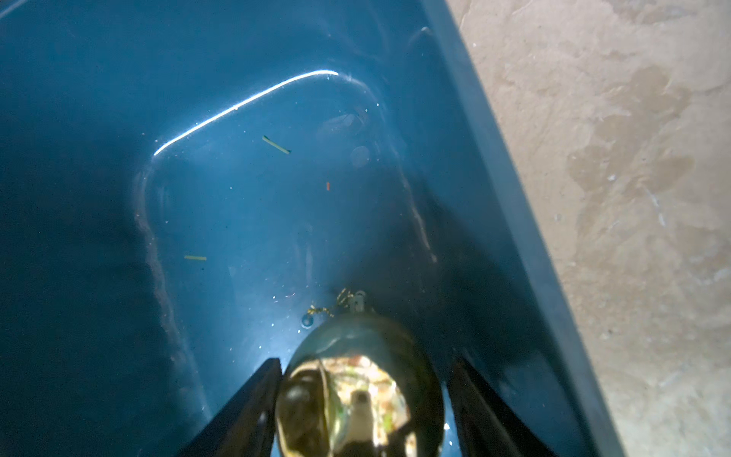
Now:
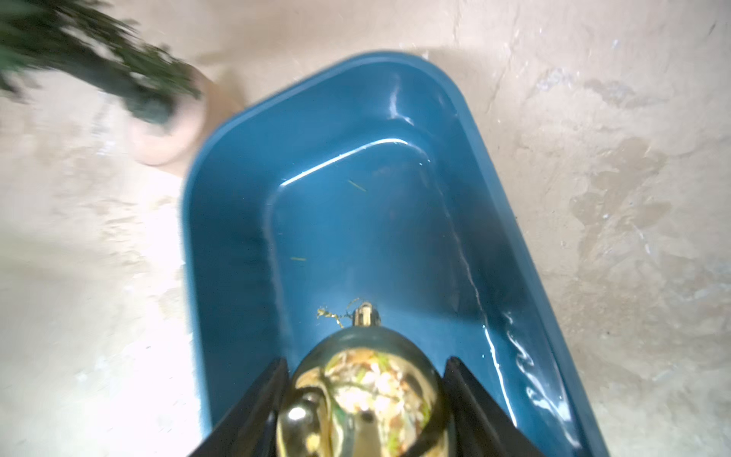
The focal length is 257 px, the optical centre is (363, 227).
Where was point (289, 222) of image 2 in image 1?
[178, 203]
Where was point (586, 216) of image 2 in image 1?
[588, 178]
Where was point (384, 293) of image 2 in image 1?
[321, 300]
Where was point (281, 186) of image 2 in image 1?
[159, 150]
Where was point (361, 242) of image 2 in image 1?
[285, 229]
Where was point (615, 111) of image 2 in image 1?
[629, 28]
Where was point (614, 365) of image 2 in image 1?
[616, 371]
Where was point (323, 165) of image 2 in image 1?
[223, 116]
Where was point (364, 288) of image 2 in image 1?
[293, 294]
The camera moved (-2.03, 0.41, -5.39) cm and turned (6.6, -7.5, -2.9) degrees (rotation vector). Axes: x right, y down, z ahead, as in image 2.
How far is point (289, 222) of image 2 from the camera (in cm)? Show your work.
Same point in image 1: (178, 203)
Lens distortion: small
Corrected for the turn = (178, 203) rotated by (-6.6, 7.5, 2.9) degrees = (226, 226)
Disparity in x = 226 - 289 = -63 px
Pixels from centre = 226 - 363 = -137 px
Depth = (focal length * move right - pixels from centre * move ahead) / disparity = (257 * (-2.03) - (-137) * (-5.39)) / (-63) = (-521.71 - 738.43) / (-63) = -1260.14 / (-63) = 20.0 cm
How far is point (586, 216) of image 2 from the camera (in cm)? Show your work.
Same point in image 1: (588, 178)
Lens distortion: small
Corrected for the turn = (588, 178) rotated by (-6.6, 7.5, 2.9) degrees = (653, 217)
Disparity in x = 653 - 586 = 67 px
Pixels from centre = 653 - 363 = 290 px
Depth = (focal length * move right - pixels from centre * move ahead) / disparity = (257 * (-2.03) - 290 * (-5.39)) / 67 = (-521.71 - (-1563.1)) / 67 = 1041.39 / 67 = 15.5 cm
